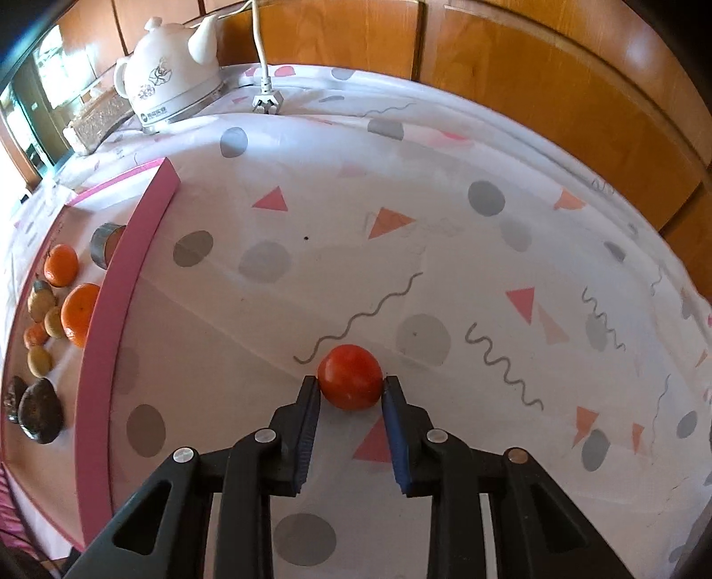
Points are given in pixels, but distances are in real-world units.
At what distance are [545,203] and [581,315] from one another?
9.3cm

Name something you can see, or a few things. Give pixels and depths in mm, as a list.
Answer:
- red tomato [349, 376]: 113 mm

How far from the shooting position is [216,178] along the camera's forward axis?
0.627ft

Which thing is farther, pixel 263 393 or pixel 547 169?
pixel 547 169

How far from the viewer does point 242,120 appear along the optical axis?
19.1 cm

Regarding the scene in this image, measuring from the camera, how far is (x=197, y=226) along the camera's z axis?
0.17 m

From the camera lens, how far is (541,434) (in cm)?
11.9

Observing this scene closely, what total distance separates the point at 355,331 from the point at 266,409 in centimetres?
6.2

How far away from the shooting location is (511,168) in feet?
0.55

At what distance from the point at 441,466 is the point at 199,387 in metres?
0.12

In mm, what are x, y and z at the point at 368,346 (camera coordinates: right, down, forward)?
(10, 19, 141)

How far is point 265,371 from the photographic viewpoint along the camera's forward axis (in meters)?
0.13

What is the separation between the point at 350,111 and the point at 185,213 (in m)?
0.20

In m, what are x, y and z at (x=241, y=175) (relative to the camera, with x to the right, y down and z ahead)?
(-0.088, -0.110, 0.191)

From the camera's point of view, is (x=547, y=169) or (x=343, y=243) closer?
(x=343, y=243)

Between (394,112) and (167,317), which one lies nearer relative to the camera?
(167,317)

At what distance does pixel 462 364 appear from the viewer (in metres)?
0.14

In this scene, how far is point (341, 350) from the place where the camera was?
0.398 ft
